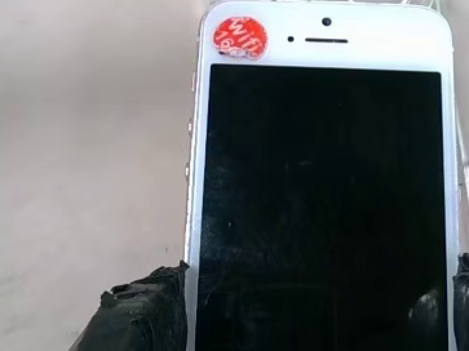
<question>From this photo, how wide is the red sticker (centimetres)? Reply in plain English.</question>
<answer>The real width of the red sticker is roughly 1.2 cm.</answer>
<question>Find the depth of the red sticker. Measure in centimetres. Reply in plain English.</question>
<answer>Relative to the camera, the red sticker sits at a depth of 11.1 cm.</answer>
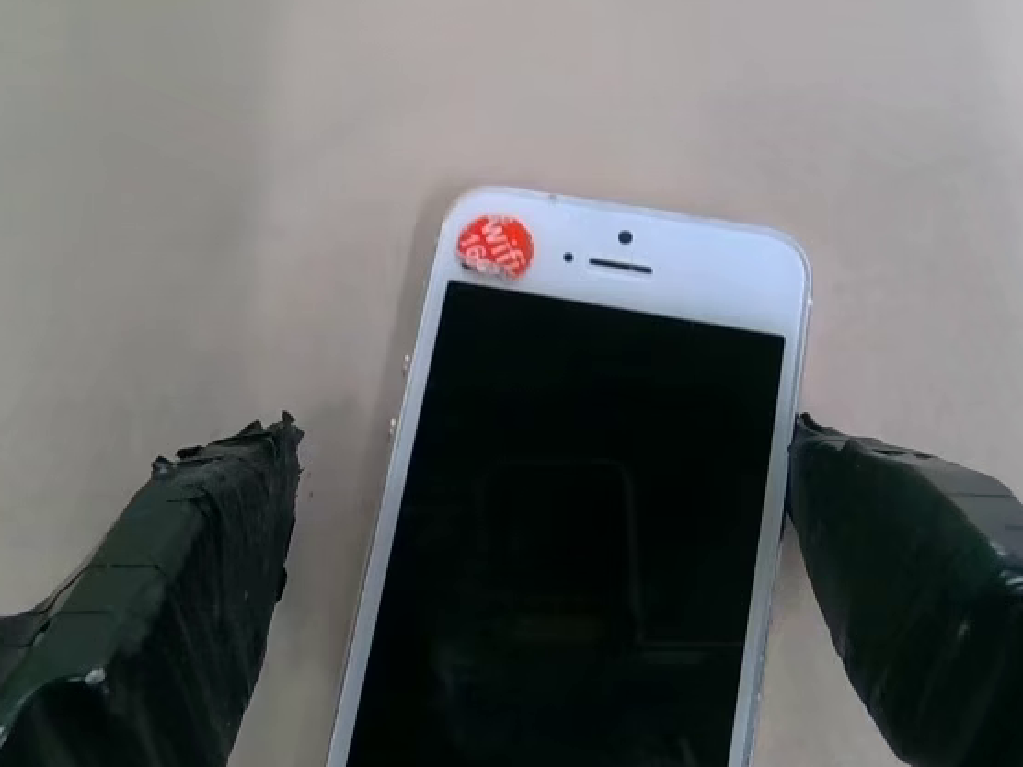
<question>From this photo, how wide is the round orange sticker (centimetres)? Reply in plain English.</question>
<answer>The real width of the round orange sticker is roughly 1.1 cm.</answer>
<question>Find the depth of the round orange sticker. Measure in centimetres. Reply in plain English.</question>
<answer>Relative to the camera, the round orange sticker sits at a depth of 11.0 cm.</answer>
